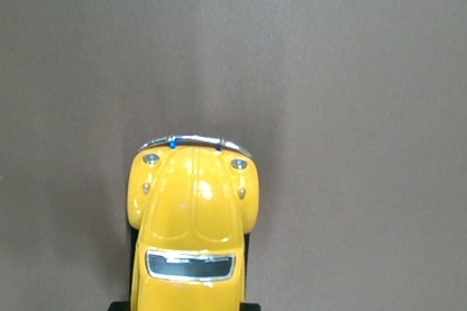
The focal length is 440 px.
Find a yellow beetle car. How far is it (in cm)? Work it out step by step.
Position in the image: (192, 201)
Edges: (131, 278), (245, 278)
Size in pixels = 245 - 131 = 114 px
True size ~ 3.9 cm
Distance from the camera = focal length * true size / size in pixels = 440 * 3.9 / 114 = 15.1 cm
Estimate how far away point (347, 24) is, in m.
0.17
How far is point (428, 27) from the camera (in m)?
0.17
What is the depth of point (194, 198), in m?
0.15
